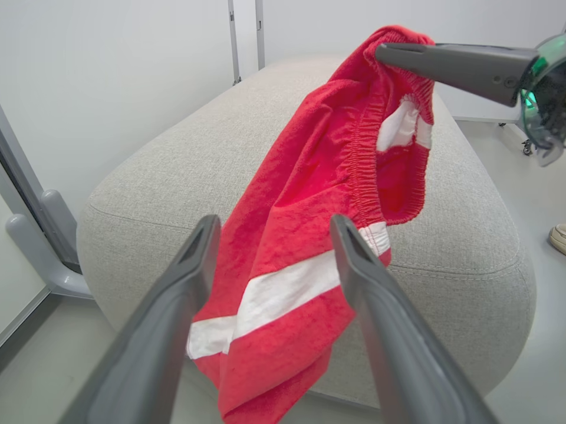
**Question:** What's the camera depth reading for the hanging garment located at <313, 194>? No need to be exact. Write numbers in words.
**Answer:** Two hundred three millimetres.

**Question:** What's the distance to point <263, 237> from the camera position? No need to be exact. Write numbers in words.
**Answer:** Two hundred one millimetres.

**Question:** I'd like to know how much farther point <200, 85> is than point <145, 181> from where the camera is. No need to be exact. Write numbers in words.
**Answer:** Seven hundred ten millimetres.

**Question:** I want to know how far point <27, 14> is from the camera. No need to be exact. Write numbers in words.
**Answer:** Four hundred fifty-three millimetres.

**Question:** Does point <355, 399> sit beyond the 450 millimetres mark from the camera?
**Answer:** No.

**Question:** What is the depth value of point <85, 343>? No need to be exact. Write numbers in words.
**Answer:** Five hundred fifty-seven millimetres.

